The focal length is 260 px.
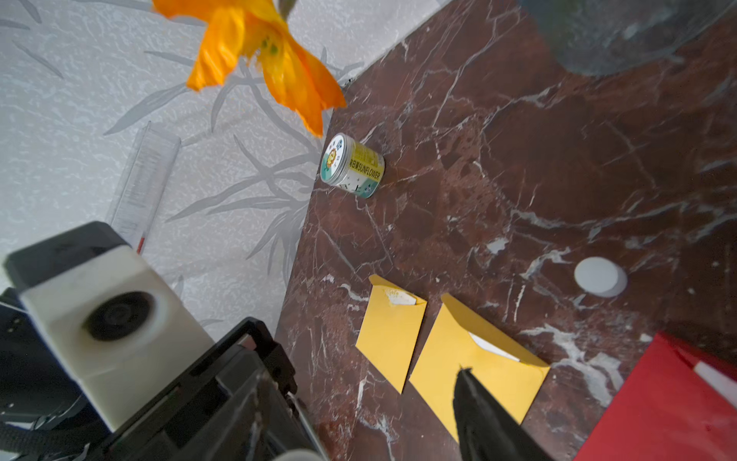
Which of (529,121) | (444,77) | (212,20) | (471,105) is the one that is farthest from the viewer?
(444,77)

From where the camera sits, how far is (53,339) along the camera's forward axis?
8.0 cm

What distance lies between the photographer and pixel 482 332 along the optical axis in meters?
0.23

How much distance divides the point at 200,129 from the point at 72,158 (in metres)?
0.24

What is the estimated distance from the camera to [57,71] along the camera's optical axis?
50.1cm

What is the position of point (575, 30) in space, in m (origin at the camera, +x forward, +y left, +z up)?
(0.198, -0.165, 0.144)

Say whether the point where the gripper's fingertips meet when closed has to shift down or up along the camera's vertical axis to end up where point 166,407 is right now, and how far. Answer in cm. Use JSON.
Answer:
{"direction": "down", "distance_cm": 2.6}

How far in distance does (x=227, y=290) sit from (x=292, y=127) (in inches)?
17.83

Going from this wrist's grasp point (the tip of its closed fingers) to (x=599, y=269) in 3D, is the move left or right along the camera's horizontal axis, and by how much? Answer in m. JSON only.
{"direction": "right", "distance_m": 0.166}

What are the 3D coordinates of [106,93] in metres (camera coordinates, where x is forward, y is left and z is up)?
(0.539, 0.528, 0.271)

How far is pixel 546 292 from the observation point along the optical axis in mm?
221

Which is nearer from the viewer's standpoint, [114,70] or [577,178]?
[577,178]

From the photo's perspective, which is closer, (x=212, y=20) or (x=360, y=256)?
(x=212, y=20)

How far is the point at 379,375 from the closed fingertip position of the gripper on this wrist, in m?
0.29

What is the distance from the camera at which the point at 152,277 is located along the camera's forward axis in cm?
9.6

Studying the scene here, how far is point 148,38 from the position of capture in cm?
57.1

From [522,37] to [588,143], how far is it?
0.523ft

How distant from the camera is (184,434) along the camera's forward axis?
0.384 feet

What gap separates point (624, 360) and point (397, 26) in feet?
1.98

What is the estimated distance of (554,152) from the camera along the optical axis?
0.794 ft

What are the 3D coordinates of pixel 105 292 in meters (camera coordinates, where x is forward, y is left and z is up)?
(0.086, 0.084, -0.019)

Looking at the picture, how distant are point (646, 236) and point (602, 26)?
14.4cm

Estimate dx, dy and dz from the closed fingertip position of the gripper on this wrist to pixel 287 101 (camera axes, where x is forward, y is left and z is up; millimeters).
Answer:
(1, 28, 96)

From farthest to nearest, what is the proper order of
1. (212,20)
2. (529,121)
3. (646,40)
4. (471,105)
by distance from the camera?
1. (471,105)
2. (529,121)
3. (646,40)
4. (212,20)

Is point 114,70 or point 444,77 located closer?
point 444,77

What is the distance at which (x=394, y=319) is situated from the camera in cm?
35.3

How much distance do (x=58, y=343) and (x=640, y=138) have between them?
34.2 centimetres
